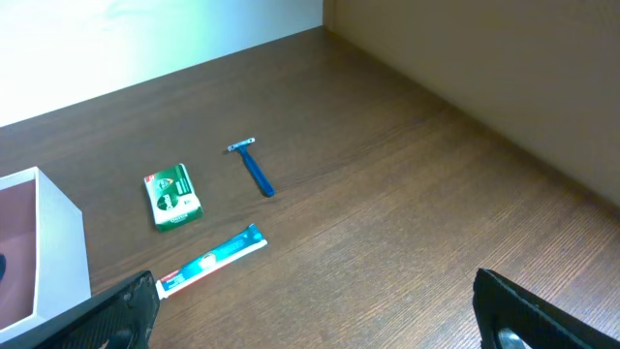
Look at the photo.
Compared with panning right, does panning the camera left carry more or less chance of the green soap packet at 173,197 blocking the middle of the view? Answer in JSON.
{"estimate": "more"}
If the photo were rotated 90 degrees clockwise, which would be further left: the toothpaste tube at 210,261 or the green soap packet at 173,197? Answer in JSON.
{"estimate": "the toothpaste tube"}
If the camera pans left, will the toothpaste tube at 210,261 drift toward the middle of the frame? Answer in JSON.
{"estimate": "yes"}
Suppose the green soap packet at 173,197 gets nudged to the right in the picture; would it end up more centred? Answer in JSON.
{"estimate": "yes"}
